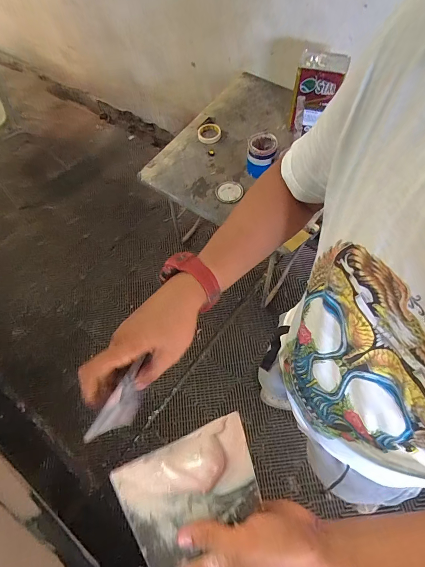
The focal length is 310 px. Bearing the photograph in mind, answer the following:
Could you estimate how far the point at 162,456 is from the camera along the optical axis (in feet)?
1.09

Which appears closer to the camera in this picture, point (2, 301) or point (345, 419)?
point (345, 419)

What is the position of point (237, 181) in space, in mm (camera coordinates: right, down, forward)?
(96, -389, 1175)

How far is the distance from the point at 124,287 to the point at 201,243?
524 millimetres

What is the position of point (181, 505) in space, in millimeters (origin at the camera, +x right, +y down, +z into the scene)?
(-31, 220, 310)

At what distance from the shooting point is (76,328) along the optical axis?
1670 millimetres

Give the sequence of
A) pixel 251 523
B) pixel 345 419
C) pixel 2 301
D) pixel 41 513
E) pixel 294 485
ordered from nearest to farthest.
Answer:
1. pixel 251 523
2. pixel 345 419
3. pixel 41 513
4. pixel 294 485
5. pixel 2 301

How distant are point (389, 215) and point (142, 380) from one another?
0.30 meters

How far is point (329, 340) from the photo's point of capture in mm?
351

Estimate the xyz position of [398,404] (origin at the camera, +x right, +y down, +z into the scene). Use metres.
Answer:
(0.178, 0.115, 0.294)

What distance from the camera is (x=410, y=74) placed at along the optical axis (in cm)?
22.0

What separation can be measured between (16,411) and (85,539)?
0.69 metres

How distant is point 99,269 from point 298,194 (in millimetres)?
1591

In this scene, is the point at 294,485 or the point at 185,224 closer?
the point at 294,485

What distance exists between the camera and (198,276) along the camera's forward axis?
372 millimetres

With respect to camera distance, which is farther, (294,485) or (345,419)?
(294,485)

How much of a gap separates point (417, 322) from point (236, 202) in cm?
94.8

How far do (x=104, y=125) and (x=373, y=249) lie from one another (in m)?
2.67

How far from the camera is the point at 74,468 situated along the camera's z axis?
1.37 metres

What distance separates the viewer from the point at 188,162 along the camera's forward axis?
122.4 centimetres

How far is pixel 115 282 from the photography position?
1.80 meters

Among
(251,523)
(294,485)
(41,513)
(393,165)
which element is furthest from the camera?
(294,485)

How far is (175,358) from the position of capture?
0.34 metres
